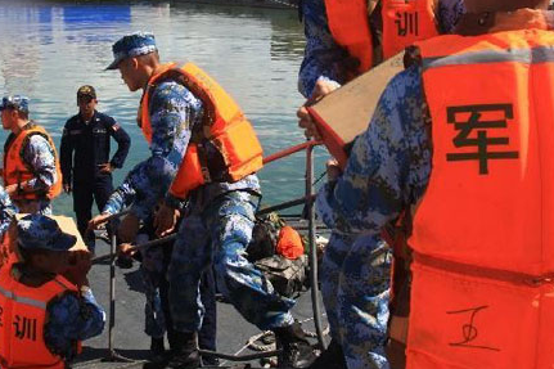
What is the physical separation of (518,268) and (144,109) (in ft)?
9.64

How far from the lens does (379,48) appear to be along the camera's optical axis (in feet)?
10.2

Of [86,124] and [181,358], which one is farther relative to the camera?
[86,124]

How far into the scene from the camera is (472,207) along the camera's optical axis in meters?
1.81

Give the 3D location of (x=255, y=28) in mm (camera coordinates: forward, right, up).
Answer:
(50204, -1375, 9816)

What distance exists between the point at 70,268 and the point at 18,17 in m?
55.3

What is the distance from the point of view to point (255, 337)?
6.01 m

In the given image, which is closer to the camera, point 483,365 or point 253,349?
point 483,365

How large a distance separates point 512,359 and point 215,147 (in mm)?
2696

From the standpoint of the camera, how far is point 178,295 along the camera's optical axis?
4661 mm

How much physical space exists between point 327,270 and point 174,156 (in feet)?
4.06

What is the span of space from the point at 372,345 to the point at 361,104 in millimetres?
1118

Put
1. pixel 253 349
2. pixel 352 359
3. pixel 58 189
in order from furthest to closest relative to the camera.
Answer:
pixel 58 189
pixel 253 349
pixel 352 359

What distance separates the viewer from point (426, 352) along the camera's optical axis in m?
1.97

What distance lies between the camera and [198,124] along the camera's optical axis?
4357 millimetres

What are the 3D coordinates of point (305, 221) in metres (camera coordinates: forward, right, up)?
(8.59, 0.30, -0.39)

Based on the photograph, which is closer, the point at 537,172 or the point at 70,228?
the point at 537,172

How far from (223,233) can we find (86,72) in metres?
27.2

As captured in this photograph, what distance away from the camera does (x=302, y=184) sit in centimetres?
1552

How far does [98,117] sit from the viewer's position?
908 cm

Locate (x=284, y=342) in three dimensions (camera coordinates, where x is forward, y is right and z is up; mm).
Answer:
(4505, 39, -867)

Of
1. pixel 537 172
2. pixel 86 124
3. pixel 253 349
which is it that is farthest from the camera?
pixel 86 124

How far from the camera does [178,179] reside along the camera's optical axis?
431 centimetres
